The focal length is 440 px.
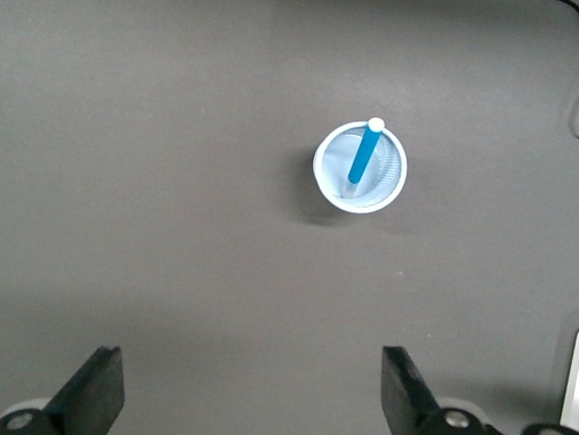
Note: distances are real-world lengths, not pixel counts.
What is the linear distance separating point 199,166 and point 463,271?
1.129ft

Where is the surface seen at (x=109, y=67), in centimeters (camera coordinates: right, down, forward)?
(-21.8, -18.1, 51.8)

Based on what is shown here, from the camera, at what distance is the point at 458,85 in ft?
1.72

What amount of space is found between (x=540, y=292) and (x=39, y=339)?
0.63 metres

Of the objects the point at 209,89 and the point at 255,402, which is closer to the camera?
the point at 209,89

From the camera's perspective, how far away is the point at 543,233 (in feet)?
1.78

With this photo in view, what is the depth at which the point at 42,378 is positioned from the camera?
1.815 ft

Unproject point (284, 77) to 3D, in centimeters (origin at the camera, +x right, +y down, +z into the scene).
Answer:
(-0.6, -16.7, 52.1)

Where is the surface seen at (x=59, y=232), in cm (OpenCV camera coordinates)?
(-28.5, 1.8, 53.6)

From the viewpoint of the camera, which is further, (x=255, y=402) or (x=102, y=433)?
(x=255, y=402)

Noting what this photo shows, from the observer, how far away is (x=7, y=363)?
0.55 m

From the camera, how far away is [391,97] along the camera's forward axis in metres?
0.53

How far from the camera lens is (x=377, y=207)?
1.437ft

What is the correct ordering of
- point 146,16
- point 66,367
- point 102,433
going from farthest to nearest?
point 66,367
point 146,16
point 102,433

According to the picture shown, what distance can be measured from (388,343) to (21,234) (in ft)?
1.56

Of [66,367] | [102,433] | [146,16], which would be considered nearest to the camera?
[102,433]

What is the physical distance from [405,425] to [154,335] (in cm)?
48.1

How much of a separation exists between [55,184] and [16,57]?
161mm

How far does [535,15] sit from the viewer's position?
51.8 centimetres

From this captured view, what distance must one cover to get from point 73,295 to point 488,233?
0.52 meters

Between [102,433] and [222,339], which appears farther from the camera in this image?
[222,339]

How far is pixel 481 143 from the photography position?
0.53m

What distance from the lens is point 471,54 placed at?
521 millimetres
